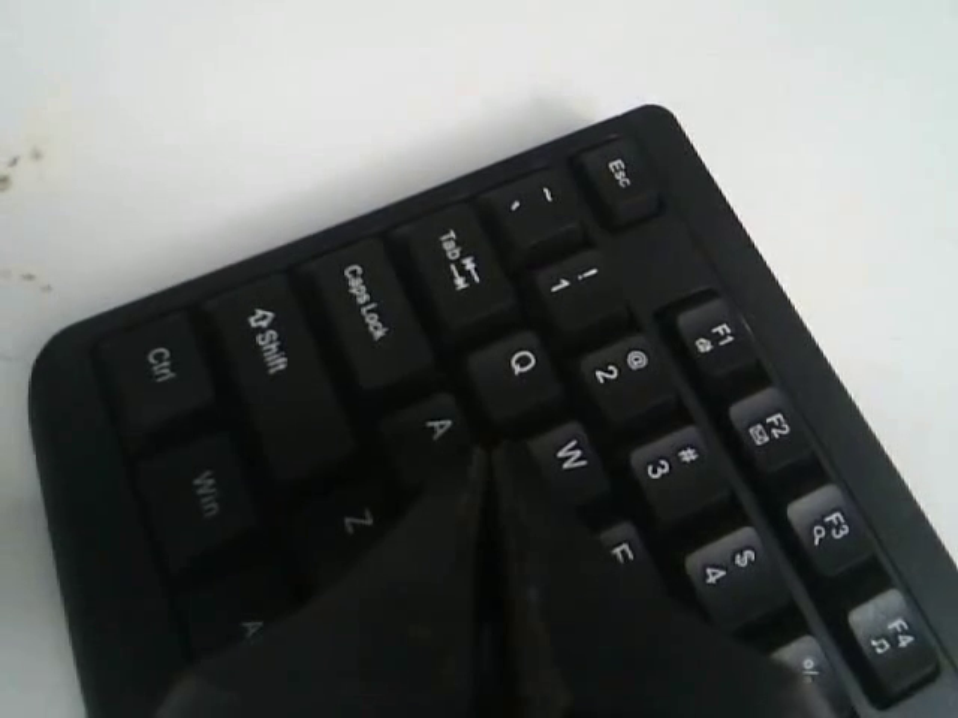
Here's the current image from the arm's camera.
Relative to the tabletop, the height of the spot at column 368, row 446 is 2 cm.
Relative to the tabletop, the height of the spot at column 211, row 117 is 0 cm.
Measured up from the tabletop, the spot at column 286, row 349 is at 2 cm.
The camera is 15 cm above the tabletop.
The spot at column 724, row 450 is 2 cm above the tabletop.
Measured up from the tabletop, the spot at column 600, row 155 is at 2 cm.
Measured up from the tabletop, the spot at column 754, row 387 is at 2 cm.
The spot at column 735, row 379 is 2 cm above the tabletop.
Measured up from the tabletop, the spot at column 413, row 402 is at 2 cm.
